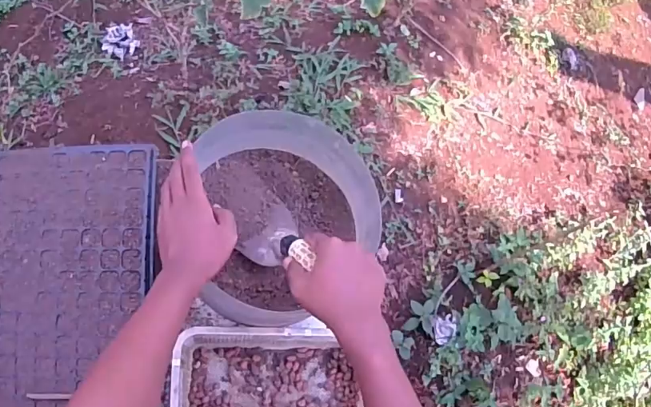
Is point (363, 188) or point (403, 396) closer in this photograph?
point (403, 396)

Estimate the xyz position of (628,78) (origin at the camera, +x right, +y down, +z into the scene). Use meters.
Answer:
(1.744, -0.753, 2.346)

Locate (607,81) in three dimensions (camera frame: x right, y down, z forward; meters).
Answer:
(1.515, -0.678, 2.243)

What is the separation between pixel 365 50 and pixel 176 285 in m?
1.517

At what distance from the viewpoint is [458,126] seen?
1.855 m

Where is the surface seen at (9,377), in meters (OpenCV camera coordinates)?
(-0.444, 0.240, 0.557)

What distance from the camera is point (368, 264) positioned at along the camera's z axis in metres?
0.482

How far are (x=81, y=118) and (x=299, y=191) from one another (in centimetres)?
113.7

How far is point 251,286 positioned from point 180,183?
173mm

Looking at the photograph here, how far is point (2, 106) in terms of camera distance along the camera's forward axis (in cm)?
151.0

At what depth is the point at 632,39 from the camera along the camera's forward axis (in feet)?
8.172

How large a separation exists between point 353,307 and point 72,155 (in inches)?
20.20

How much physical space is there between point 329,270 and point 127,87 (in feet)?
4.512

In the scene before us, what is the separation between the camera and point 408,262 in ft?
5.258

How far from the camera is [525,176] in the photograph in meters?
1.866

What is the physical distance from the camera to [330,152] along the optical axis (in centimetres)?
62.2

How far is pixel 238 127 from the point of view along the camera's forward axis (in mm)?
607

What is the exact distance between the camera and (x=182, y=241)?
49.5 cm

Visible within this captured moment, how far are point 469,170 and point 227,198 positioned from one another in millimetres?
1339
